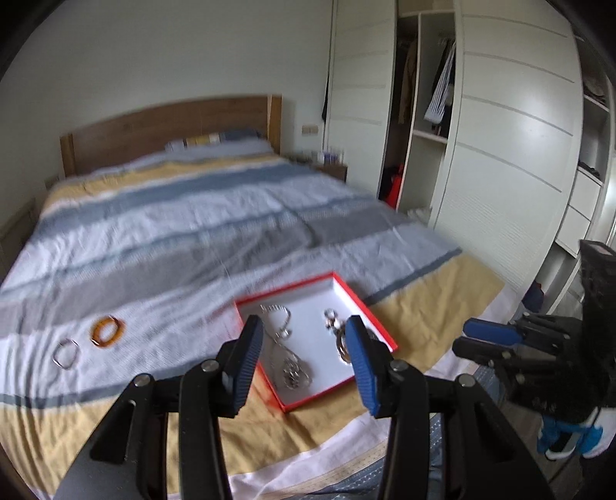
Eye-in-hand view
Operator: What's the z-distance of the surface at <376, 88> from the camera? I need it in m. Format: JSON
Robot: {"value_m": 1.351}
Operator: How long would a straight line from the surface at <466, 91> to the surface at <171, 175> be? I need it in m. Format: JSON
Robot: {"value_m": 1.734}
Operator: Is the surface at <466, 91> farther from the camera than the surface at <131, 168>, or is it the other way around? Format: JSON
Robot: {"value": "surface at <131, 168>"}
